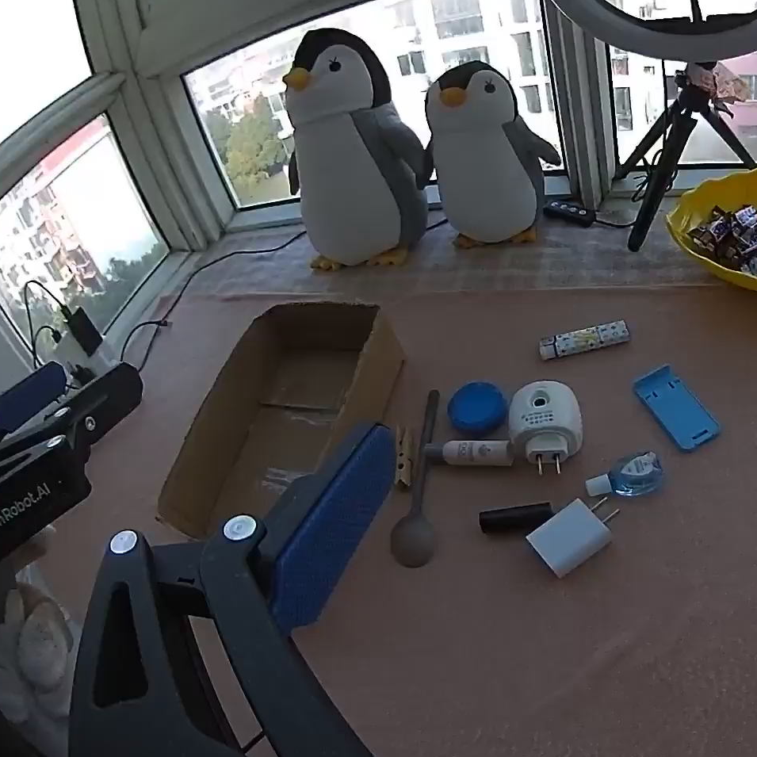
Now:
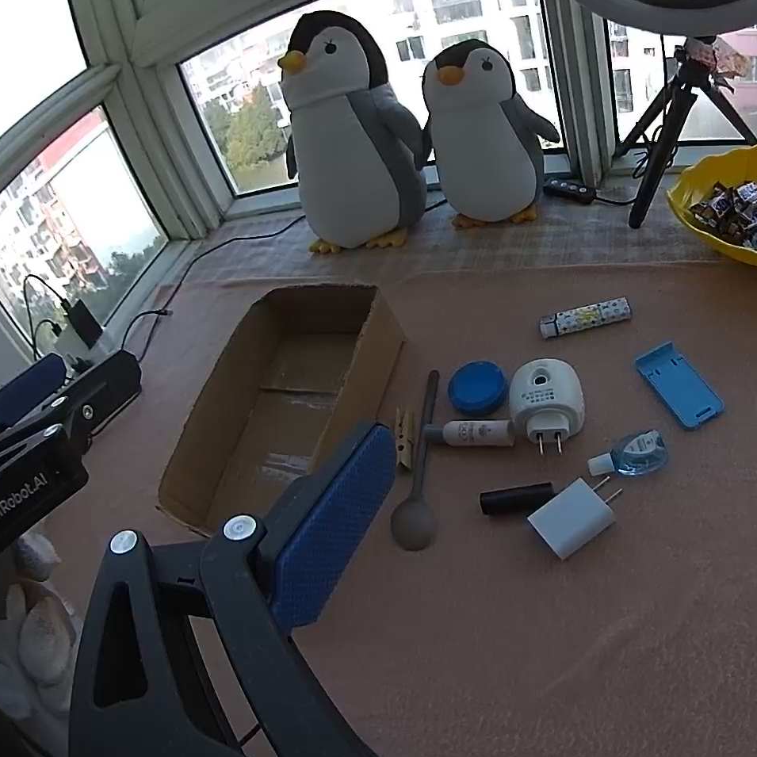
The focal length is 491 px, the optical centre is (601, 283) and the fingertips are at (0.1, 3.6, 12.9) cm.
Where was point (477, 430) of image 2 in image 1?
[476, 450]
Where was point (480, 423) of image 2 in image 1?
[480, 443]
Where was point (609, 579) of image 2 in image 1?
[605, 596]
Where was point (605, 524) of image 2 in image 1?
[602, 543]
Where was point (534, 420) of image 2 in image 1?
[533, 441]
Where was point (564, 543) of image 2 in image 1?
[562, 561]
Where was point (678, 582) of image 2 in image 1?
[674, 599]
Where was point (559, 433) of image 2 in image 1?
[557, 454]
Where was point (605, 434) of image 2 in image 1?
[602, 455]
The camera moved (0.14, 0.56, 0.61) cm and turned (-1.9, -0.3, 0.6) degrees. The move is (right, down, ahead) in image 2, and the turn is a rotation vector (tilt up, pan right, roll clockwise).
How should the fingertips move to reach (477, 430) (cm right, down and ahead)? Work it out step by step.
Same point in image 1: (476, 450)
Lens distortion: small
Without the rotation = (476, 450) rotated by (1.9, 0.3, -0.6) degrees = (482, 433)
Disparity in x = 482 - 477 = 5 px, too small to triangulate
Depth by eye ≈ 34.8 cm
Right of the camera ≈ -9.3 cm
Down from the camera ≈ 11.1 cm
From the fingertips = (right, down, depth) - fingertips = (-9.3, 11.1, 34.8) - (0.1, 3.6, 12.9) = (-9.4, 7.5, 21.9) cm
Between the fingers? no
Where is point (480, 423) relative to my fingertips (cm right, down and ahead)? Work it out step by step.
Same point in image 1: (480, 443)
Lens distortion: small
Without the rotation = (480, 443) rotated by (1.9, 0.3, -0.6) degrees = (486, 426)
Disparity in x = 486 - 480 = 6 px, too small to triangulate
Depth by eye ≈ 35.2 cm
Right of the camera ≈ -9.1 cm
Down from the camera ≈ 10.6 cm
From the fingertips = (right, down, depth) - fingertips = (-9.1, 10.6, 35.2) - (0.1, 3.6, 12.9) = (-9.2, 7.0, 22.3) cm
Between the fingers? no
